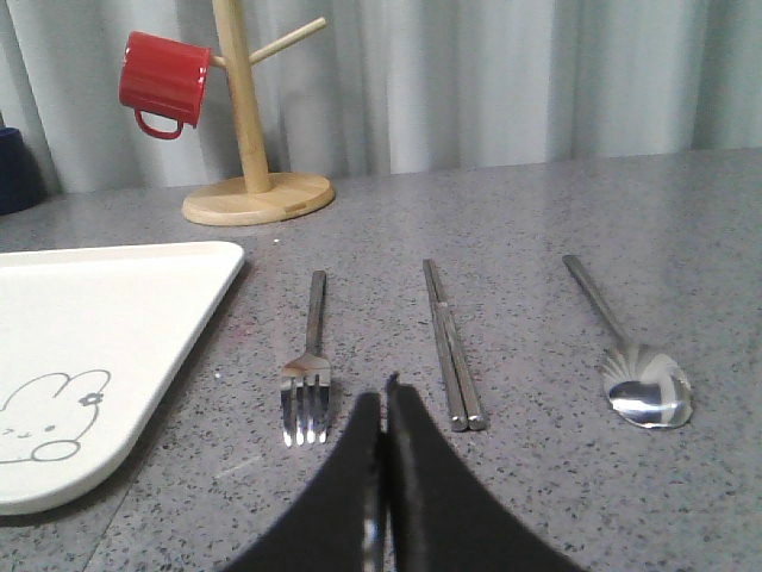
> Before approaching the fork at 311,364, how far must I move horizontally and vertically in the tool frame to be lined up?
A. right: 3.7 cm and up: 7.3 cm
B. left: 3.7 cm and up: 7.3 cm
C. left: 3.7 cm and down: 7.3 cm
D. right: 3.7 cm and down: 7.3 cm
C
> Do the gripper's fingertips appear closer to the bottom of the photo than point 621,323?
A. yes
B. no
A
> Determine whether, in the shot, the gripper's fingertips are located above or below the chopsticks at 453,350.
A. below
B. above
A
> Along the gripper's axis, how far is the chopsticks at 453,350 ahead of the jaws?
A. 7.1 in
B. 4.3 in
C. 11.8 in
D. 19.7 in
A
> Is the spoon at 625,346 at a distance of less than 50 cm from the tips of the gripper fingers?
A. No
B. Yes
B
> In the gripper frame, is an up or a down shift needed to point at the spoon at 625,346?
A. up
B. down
B
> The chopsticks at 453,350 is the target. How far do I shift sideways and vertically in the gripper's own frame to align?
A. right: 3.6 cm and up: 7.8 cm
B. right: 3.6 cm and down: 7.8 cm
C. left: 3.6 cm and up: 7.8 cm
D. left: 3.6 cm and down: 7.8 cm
B
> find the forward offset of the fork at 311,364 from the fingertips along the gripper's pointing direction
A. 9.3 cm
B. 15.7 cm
B
